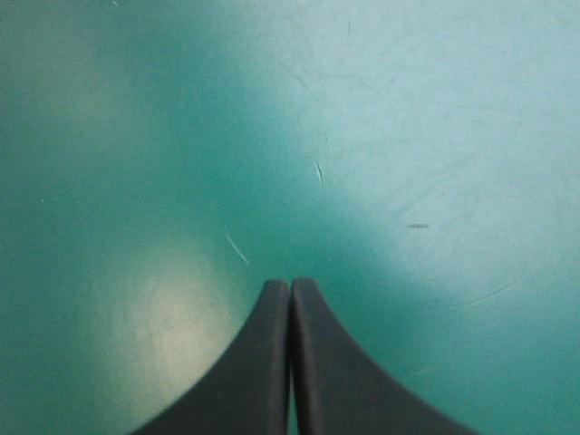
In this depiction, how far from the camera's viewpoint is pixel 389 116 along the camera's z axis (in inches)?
8.34

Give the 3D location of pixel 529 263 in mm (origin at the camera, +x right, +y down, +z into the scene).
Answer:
(106, 30, 198)

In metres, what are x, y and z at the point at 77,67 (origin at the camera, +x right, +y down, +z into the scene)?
(-0.110, -0.067, 0.237)

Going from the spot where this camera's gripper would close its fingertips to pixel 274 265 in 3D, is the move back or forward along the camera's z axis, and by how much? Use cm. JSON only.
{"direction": "forward", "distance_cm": 9.5}

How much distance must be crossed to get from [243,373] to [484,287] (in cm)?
15.7

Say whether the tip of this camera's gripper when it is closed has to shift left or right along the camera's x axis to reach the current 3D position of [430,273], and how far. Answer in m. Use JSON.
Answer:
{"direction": "right", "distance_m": 0.064}

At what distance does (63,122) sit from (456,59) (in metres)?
0.198

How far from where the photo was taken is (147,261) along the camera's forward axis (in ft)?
0.737

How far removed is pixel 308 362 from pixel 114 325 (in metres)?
0.175

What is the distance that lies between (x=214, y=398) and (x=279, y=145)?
16.1 centimetres

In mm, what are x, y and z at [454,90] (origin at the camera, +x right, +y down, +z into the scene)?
(78, -49, 208)

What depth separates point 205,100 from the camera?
22.6 cm

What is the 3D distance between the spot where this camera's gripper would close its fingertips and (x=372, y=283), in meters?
0.096

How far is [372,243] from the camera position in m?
0.209

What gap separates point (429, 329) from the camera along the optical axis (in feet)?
0.663

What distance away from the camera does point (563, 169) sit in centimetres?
19.9

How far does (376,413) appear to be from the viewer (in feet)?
0.204

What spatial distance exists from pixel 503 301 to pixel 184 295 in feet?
0.482

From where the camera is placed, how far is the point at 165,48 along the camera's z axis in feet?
0.758

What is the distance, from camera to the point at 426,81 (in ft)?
0.690

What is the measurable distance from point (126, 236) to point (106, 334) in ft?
0.162

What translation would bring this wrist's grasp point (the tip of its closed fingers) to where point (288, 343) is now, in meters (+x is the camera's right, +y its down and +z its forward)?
(-0.001, 0.000, -0.025)
